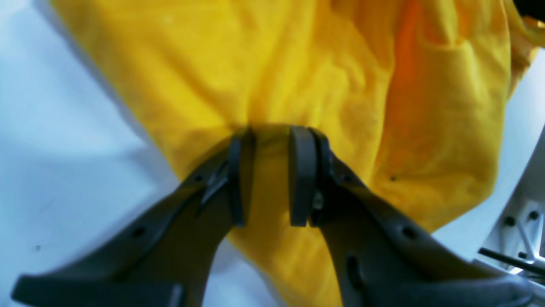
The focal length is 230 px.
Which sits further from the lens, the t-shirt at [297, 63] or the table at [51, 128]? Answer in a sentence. From the camera's viewpoint, the farther of the table at [51, 128] and the t-shirt at [297, 63] is the t-shirt.
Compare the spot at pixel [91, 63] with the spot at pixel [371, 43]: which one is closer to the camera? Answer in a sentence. Checking the spot at pixel [91, 63] against the spot at pixel [371, 43], the one with less depth is the spot at pixel [91, 63].
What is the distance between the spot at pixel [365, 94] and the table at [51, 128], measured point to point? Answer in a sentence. The distance of the spot at pixel [365, 94] from the table at [51, 128] is about 14.7 cm.
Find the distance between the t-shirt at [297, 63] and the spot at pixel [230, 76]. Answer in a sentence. The distance of the t-shirt at [297, 63] from the spot at pixel [230, 76] is about 3.6 cm.
